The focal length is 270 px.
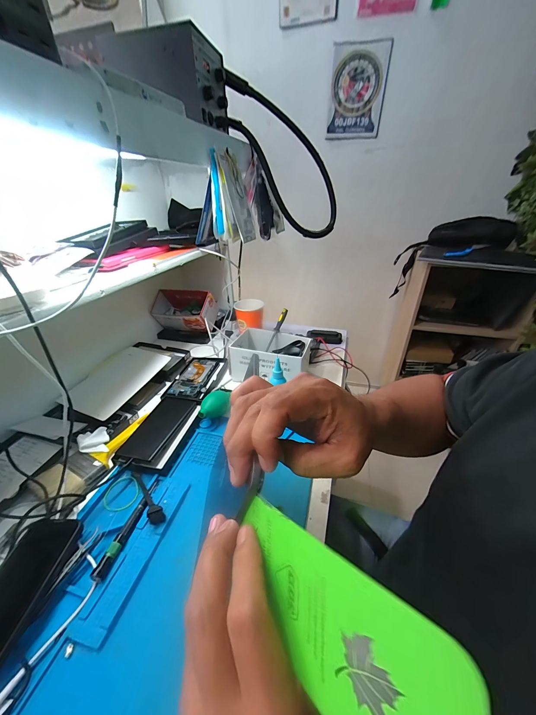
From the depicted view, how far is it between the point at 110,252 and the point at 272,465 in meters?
0.596

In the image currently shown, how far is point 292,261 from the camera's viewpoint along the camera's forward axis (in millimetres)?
1495

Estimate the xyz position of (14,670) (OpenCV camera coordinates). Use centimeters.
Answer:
(-25.0, 30.8, 26.3)

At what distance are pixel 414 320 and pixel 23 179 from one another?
4.305 ft

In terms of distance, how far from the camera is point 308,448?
20.4cm

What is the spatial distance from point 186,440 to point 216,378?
188 mm

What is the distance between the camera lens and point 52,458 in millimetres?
457

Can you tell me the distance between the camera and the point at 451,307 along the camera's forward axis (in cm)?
109.1

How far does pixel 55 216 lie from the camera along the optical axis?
71.8 cm

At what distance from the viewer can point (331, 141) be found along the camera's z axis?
4.155 feet

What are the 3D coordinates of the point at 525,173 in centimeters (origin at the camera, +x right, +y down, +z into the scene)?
(98.6, -70.5, 102.3)

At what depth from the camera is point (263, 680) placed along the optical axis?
0.424 ft

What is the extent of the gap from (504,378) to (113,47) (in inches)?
35.42

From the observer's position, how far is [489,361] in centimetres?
31.6

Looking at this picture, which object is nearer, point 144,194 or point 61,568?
point 61,568

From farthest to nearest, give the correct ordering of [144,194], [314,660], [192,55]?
1. [144,194]
2. [192,55]
3. [314,660]

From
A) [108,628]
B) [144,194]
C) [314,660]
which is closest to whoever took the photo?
[314,660]

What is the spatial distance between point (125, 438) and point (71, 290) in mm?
276

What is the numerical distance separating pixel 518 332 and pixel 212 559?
1.360m

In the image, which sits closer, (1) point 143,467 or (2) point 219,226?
(1) point 143,467

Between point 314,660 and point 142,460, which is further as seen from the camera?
point 142,460

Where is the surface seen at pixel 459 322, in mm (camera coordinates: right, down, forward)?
(793, -144, 1106)

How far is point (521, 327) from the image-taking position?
1.019m
